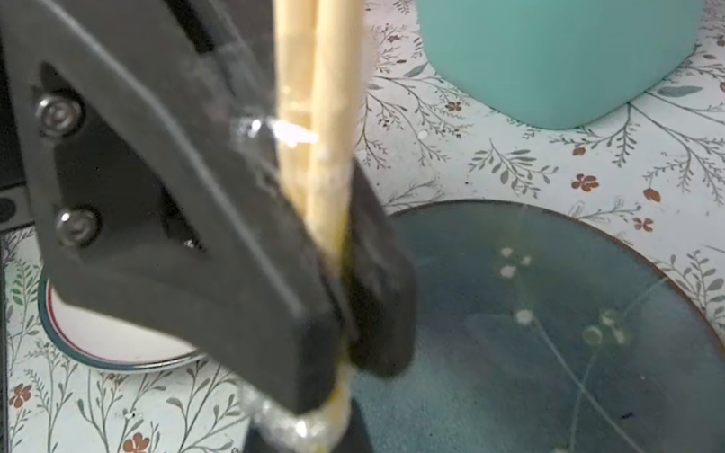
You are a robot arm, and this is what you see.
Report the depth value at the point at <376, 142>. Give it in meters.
0.49 m

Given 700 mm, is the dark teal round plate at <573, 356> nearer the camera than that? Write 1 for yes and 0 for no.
1

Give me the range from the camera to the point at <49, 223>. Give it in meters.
0.11 m

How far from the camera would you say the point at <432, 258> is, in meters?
0.38 m

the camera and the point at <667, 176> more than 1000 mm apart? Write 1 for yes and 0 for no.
0

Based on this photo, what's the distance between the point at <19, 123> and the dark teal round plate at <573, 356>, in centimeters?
29 cm

